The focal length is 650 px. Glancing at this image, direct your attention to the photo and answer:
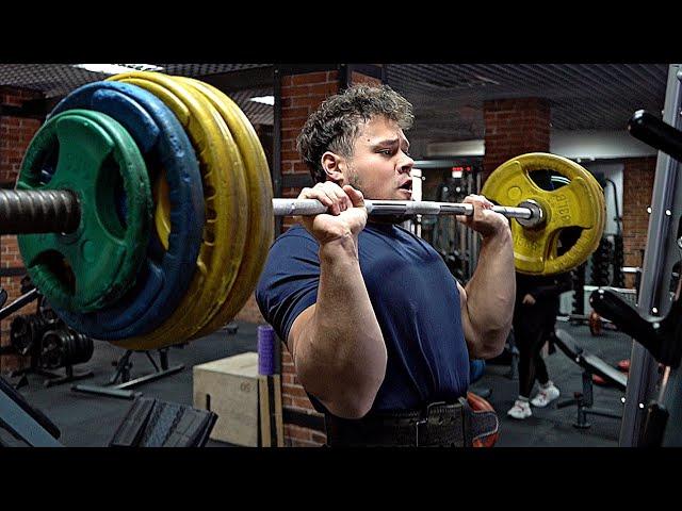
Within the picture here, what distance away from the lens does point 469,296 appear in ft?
4.94

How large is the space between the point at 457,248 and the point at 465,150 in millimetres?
3654

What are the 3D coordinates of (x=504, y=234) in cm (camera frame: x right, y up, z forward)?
(39, 5, 154)

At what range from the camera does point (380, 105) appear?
1.31 m

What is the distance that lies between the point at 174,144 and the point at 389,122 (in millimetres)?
685

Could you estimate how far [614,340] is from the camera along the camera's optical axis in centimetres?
664

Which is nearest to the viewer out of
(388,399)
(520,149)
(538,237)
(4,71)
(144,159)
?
(144,159)

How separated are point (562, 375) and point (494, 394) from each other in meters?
0.95

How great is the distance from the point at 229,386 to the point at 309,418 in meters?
0.45

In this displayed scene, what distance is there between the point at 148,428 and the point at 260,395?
0.74 m

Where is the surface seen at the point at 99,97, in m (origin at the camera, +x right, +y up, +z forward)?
(-0.27, 0.18, 0.73)

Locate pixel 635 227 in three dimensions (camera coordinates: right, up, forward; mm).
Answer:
(3782, 362, 8281)

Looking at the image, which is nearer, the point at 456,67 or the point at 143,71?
the point at 143,71

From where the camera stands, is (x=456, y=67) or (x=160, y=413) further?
(x=456, y=67)

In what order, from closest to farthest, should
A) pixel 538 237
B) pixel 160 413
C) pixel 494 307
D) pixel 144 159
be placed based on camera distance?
pixel 144 159
pixel 494 307
pixel 538 237
pixel 160 413

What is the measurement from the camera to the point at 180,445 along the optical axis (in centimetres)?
232

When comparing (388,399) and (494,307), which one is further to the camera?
(494,307)

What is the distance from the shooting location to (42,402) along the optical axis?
159 inches

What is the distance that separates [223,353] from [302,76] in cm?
337

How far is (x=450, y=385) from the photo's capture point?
123 cm

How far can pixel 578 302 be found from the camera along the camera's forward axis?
739 cm

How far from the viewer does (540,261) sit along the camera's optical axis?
189 cm

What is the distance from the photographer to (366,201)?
1.09 m
